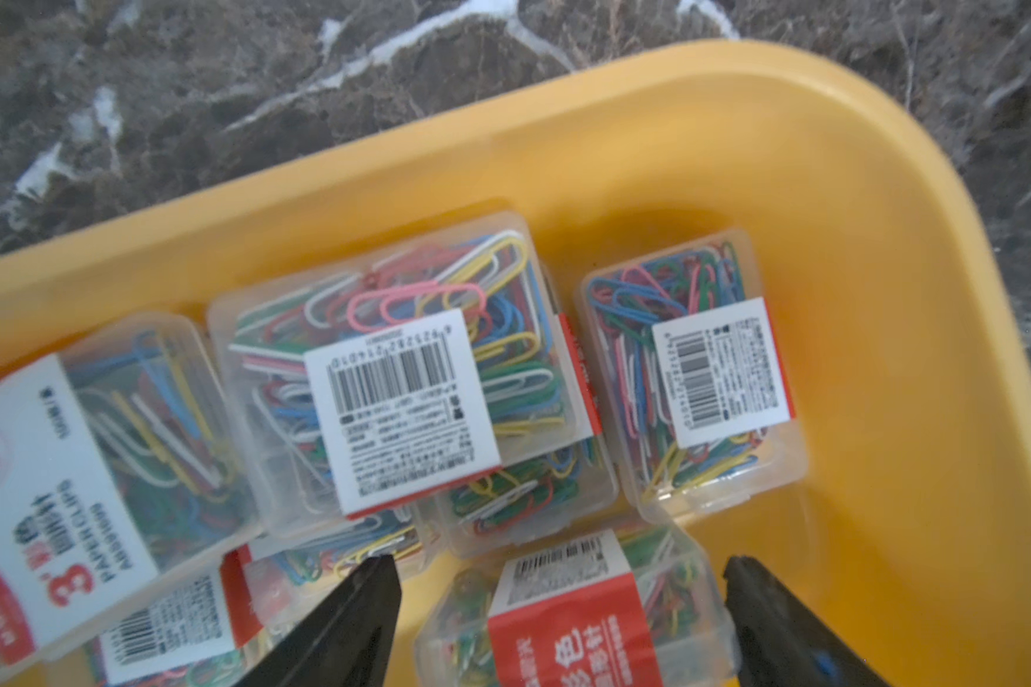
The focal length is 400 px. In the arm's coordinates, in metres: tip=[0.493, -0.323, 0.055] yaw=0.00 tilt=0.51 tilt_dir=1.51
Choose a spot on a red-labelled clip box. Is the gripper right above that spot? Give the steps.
Red-labelled clip box: pixel (580, 627)
Spot straight below the gripper: (559, 575)
Gap right in the picture ≈ 0.003 m
Gap up in the picture ≈ 0.004 m
Picture right, in the arm's axes = (cos(yaw), sin(yaw)) = (cos(0.00), sin(0.00)) = (1.000, 0.000)
Picture up, in the arm's axes = (-sin(yaw), cos(yaw)) = (0.000, 1.000)
Move = gap right * picture right + gap up * picture up = 0.003 * (1.000, 0.000) + 0.004 * (0.000, 1.000) = (0.003, 0.004) m
New position = tip + move = (0.493, -0.323) + (0.003, 0.004) = (0.496, -0.319) m
Distance to move = sqrt(0.003^2 + 0.004^2) = 0.005 m
Lined up (within 0.02 m)? 0.005 < 0.02, so yes
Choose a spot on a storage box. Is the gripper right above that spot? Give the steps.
Storage box: pixel (916, 366)
Spot straight below the gripper: (559, 575)
Gap right in the picture ≈ 0.077 m
Gap up in the picture ≈ 0.047 m
Picture right, in the arm's axes = (cos(yaw), sin(yaw)) = (cos(0.00), sin(0.00)) = (1.000, 0.000)
Picture up, in the arm's axes = (-sin(yaw), cos(yaw)) = (0.000, 1.000)
Move = gap right * picture right + gap up * picture up = 0.077 * (1.000, 0.000) + 0.047 * (0.000, 1.000) = (0.077, 0.047) m
New position = tip + move = (0.493, -0.323) + (0.077, 0.047) = (0.570, -0.276) m
Distance to move = sqrt(0.077^2 + 0.047^2) = 0.090 m
Lined up (within 0.02 m)? 0.090 >= 0.02, so no
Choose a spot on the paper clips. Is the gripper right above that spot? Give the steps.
Paper clips: pixel (415, 390)
Spot straight below the gripper: (559, 575)
Gap right in the picture ≈ -0.029 m
Gap up in the picture ≈ 0.042 m
Picture right, in the arm's axes = (cos(yaw), sin(yaw)) = (cos(0.00), sin(0.00)) = (1.000, 0.000)
Picture up, in the arm's axes = (-sin(yaw), cos(yaw)) = (0.000, 1.000)
Move = gap right * picture right + gap up * picture up = -0.029 * (1.000, 0.000) + 0.042 * (0.000, 1.000) = (-0.029, 0.042) m
New position = tip + move = (0.493, -0.323) + (-0.029, 0.042) = (0.464, -0.281) m
Distance to move = sqrt((-0.029)^2 + 0.042^2) = 0.051 m
Lined up (within 0.02 m)? 0.051 >= 0.02, so no
